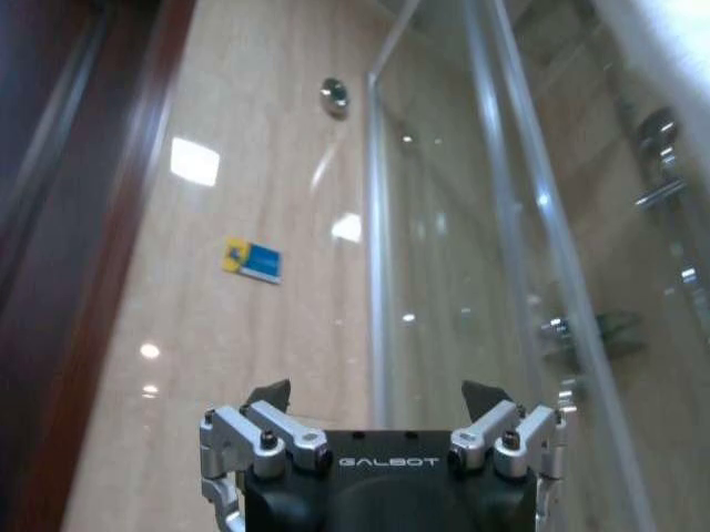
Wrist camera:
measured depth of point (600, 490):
39.4 centimeters
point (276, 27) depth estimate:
104.4 centimeters
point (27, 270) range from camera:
65.4 centimeters
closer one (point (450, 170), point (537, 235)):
point (537, 235)
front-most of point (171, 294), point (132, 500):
point (132, 500)
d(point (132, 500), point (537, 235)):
67.6 centimeters
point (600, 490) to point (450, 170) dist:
54.7 centimeters
